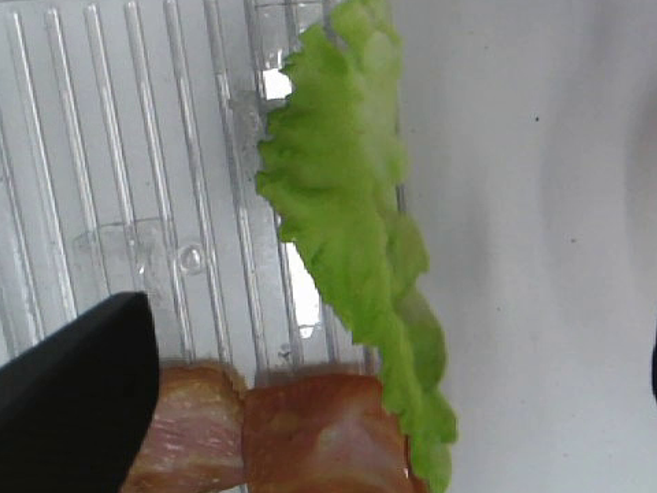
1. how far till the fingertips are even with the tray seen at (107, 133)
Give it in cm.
8.8 cm.
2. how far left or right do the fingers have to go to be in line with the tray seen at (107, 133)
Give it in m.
0.086 m left.
